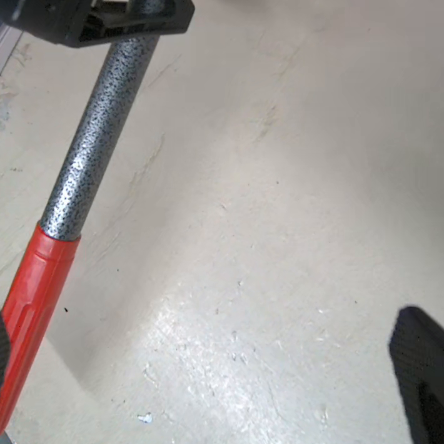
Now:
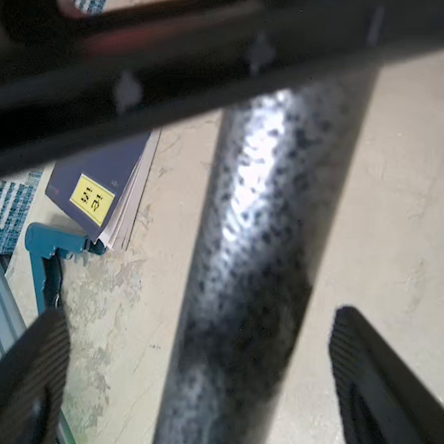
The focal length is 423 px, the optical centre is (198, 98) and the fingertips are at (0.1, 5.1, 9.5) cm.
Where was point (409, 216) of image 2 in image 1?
[272, 73]
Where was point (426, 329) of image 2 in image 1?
[265, 154]
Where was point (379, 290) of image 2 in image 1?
[237, 126]
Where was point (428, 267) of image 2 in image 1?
[278, 111]
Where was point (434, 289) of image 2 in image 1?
[278, 126]
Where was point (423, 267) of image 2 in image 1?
[274, 111]
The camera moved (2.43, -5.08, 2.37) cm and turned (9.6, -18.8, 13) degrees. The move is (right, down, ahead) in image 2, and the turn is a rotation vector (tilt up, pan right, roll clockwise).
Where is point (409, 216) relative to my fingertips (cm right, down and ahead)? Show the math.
In image 1: (272, 73)
Lens distortion: small, but non-square pixels can throw off triangulation
Depth ≈ 22.9 cm
Right of the camera ≈ 11.5 cm
Down from the camera ≈ 6.0 cm
Offset = (right, down, depth) - fingertips = (11.5, 6.0, 22.9) - (0.1, 5.1, 9.5) = (11.4, 0.9, 13.4) cm
Between the fingers? no
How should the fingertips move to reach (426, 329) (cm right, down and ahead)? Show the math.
In image 1: (265, 154)
Lens distortion: small, but non-square pixels can throw off triangulation
Depth ≈ 20.9 cm
Right of the camera ≈ 11.3 cm
Down from the camera ≈ 10.7 cm
Offset = (right, down, depth) - fingertips = (11.3, 10.7, 20.9) - (0.1, 5.1, 9.5) = (11.2, 5.6, 11.4) cm
Between the fingers? no
